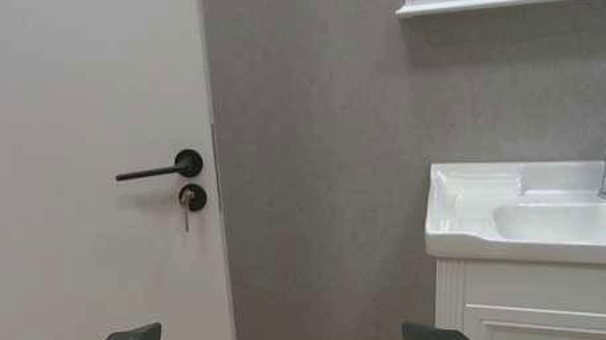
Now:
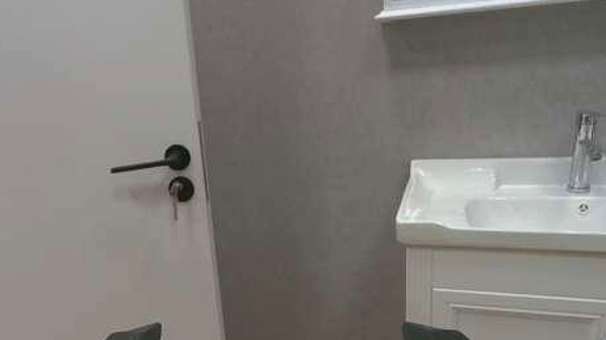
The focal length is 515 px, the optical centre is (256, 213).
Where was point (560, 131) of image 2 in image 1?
[592, 134]
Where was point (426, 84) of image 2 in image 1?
[448, 84]
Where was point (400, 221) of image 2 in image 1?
[430, 231]
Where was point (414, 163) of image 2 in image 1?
[434, 167]
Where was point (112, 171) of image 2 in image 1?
[117, 178]
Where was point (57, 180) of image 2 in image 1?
[57, 187]
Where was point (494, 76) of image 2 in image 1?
[521, 75]
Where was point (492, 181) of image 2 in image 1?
[517, 187]
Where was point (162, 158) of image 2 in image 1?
[172, 164]
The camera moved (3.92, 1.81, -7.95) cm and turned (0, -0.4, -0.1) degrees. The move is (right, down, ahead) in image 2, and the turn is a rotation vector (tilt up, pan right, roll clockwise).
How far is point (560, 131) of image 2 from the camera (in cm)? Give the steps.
In image 1: (592, 134)
Lens distortion: small
Without the rotation = (592, 134) rotated by (0, 0.4, 0.1) degrees = (597, 134)
Parallax in x = 597 - 560 = 37 px
Pixels from centre = 597 - 256 = 341 px
Depth = (focal length * move right - pixels from centre * move ahead) / parallax = (515 * 3.92 - 341 * (-7.95)) / 37 = (2018.8 - (-2710.95)) / 37 = 4729.75 / 37 = 127.8 cm
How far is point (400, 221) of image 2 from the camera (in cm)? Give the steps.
In image 1: (430, 231)
Lens distortion: small
Without the rotation = (430, 231) rotated by (0, 0.4, 0.1) degrees = (434, 231)
Parallax in x = 434 - 400 = 34 px
Pixels from centre = 434 - 256 = 178 px
Depth = (focal length * move right - pixels from centre * move ahead) / parallax = (515 * 3.92 - 178 * (-7.95)) / 34 = (2018.8 - (-1415.1)) / 34 = 3433.9 / 34 = 101.0 cm
